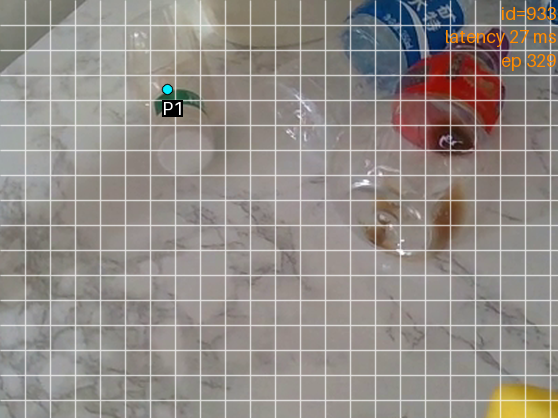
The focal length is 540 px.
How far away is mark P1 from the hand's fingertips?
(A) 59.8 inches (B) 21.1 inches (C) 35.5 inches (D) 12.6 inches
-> D
